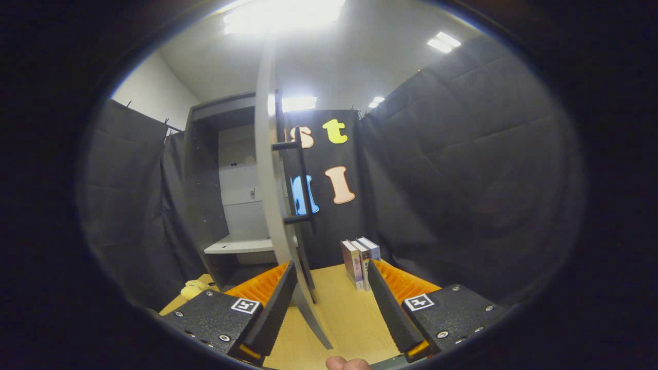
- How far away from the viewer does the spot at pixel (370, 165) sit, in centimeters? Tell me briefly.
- It's about 115.2 centimeters away.
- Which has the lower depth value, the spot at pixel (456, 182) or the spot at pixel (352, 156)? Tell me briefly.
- Going with the spot at pixel (456, 182).
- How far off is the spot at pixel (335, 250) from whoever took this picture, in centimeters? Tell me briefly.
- It's about 108.3 centimeters away.
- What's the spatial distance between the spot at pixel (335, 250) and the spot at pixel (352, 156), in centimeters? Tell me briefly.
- It comes to 76.2 centimeters.
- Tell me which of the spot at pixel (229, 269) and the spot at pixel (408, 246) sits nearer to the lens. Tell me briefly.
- The spot at pixel (229, 269) is in front.
